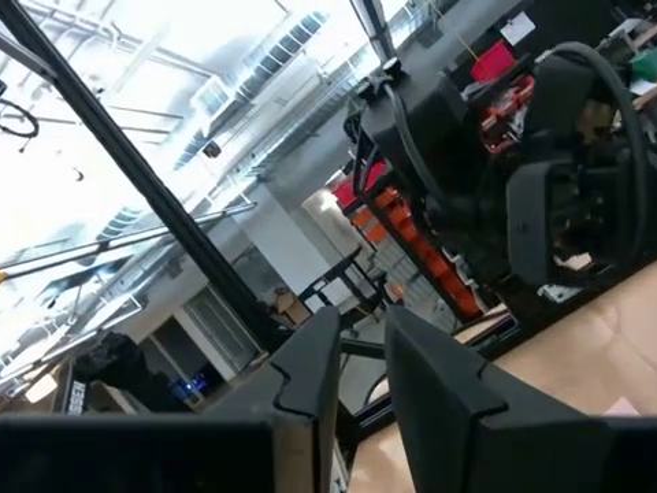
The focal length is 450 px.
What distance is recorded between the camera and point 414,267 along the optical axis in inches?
109.78

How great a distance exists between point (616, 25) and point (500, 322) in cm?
471.2

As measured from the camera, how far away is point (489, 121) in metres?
2.099

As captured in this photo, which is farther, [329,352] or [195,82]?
[195,82]

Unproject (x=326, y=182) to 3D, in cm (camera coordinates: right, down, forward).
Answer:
(-2.9, -74.8, 522.9)

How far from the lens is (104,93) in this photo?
307.2 cm

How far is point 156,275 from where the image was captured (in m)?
4.986

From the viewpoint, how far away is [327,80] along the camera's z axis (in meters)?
4.833

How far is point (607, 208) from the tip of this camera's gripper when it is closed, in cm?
17.8

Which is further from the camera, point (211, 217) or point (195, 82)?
point (211, 217)

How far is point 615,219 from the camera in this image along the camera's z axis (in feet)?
0.731

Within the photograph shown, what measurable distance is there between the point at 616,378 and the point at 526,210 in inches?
14.29

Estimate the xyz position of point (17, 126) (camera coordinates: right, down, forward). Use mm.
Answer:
(-1856, -714, 2570)

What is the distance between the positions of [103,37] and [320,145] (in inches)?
111.60

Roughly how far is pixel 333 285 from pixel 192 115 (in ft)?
7.837

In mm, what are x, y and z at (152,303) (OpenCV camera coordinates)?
(-2003, 646, 4973)

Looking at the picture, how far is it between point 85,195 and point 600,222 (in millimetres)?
4266

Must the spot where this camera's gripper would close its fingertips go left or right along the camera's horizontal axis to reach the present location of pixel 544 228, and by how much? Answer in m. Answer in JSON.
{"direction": "right", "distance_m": 0.088}

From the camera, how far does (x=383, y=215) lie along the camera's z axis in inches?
105.44

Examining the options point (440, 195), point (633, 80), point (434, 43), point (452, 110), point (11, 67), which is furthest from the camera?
point (434, 43)

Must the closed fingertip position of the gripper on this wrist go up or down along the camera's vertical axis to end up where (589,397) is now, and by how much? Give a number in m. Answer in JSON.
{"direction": "down", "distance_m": 0.139}

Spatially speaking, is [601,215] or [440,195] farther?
[440,195]

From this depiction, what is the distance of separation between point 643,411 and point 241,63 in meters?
4.133

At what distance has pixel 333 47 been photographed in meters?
4.459

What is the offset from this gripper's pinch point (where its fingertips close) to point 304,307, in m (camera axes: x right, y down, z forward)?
(-0.297, 0.705, 5.164)

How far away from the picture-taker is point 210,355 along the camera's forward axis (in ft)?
16.103

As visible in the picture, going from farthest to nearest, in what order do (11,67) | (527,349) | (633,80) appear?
(11,67) > (633,80) > (527,349)
